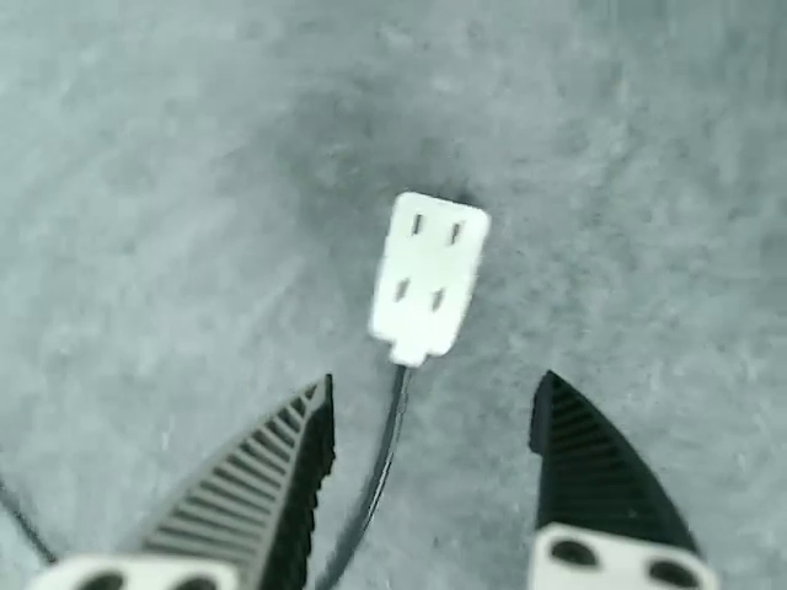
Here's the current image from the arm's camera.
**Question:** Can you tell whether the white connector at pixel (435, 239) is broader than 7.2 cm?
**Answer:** nope

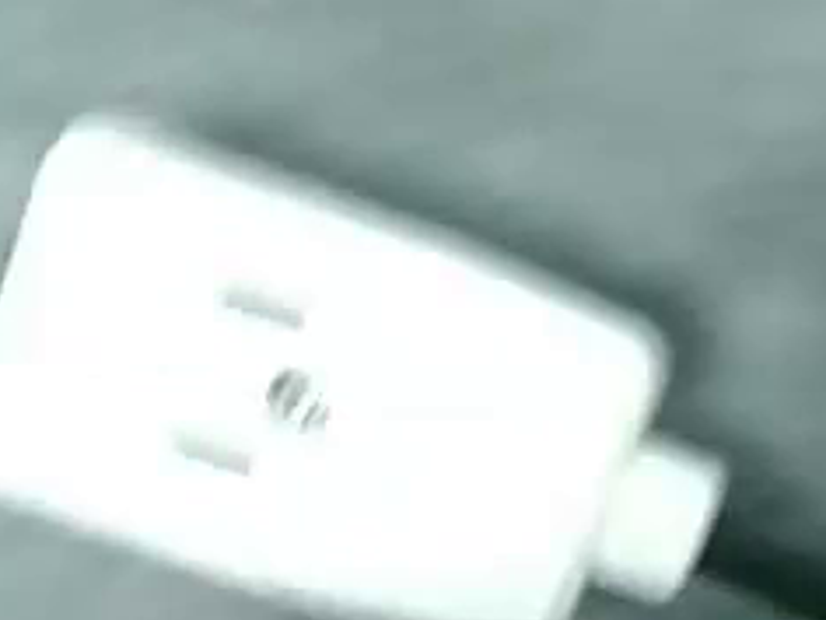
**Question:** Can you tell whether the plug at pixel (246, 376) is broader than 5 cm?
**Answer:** nope

